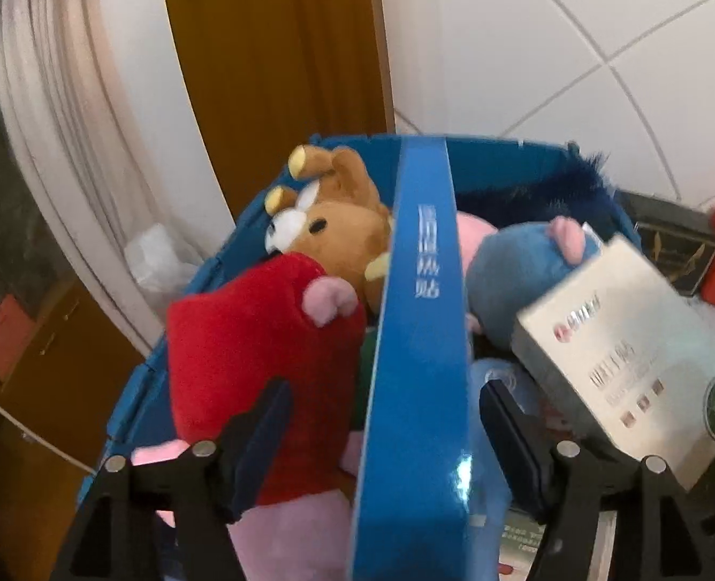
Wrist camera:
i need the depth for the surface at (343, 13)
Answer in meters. About 0.398 m.
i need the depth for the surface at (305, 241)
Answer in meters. About 0.244 m.
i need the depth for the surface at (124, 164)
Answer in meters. About 0.967 m.
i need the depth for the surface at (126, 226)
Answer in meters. About 1.061 m.
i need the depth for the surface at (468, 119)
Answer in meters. About 0.576 m.
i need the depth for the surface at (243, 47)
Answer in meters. About 0.457 m.
